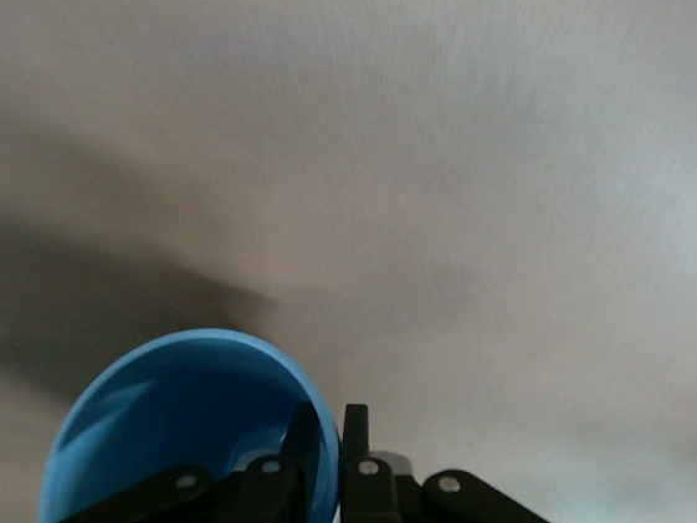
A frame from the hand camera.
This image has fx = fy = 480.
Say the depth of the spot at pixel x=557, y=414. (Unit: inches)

Around 12.4in.

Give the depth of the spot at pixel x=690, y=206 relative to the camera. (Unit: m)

Around 0.219m.

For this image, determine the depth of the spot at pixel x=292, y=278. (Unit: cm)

Around 17.8cm.

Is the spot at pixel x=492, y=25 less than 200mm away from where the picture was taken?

Yep.

